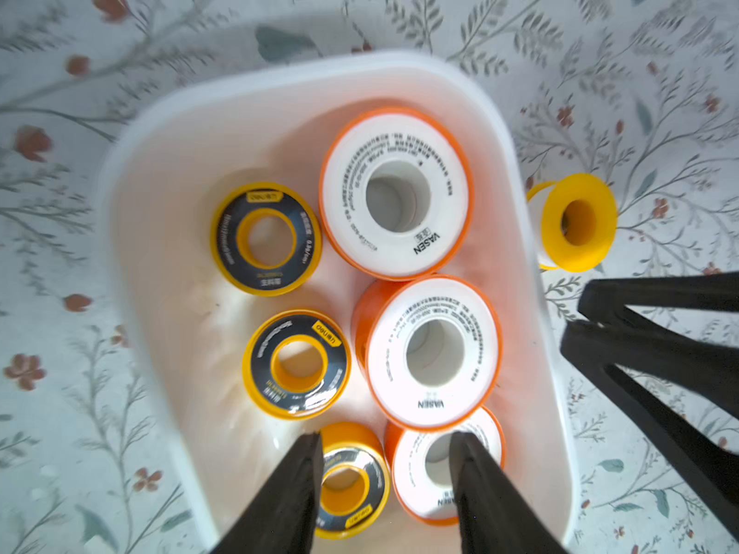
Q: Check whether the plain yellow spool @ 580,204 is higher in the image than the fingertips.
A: yes
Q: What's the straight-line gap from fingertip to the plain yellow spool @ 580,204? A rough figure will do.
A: 0.18 m
